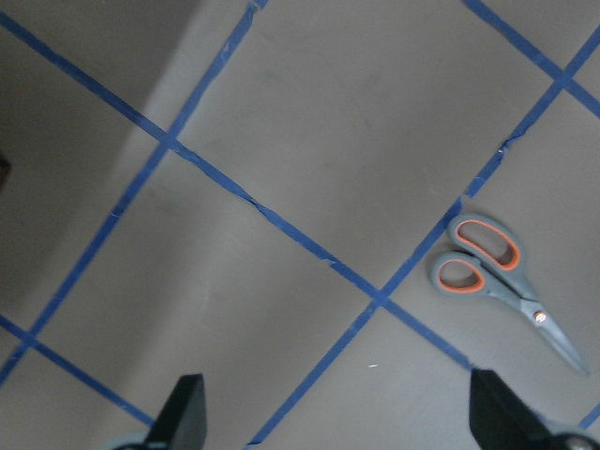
- To get my fingers lined up with the scissors, which way and how far do I move sideways in centimetres? A rough figure will do. Say it as you would aloud.
- sixteen centimetres to the right
- How much more must the gripper move forward for its fingers to be level with the scissors in centimetres? A rough figure will do. Say it as you would aloud.
- twenty-three centimetres
